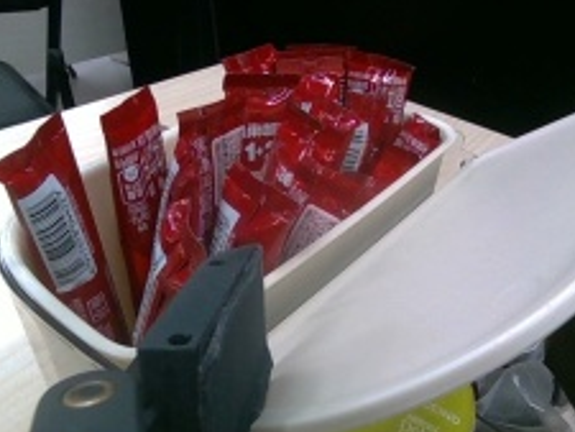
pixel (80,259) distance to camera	15.8 cm
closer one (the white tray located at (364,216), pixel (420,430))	pixel (420,430)
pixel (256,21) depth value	114.4 cm
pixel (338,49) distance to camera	21.5 cm
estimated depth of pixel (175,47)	132.2 cm
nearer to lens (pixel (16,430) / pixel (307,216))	pixel (307,216)
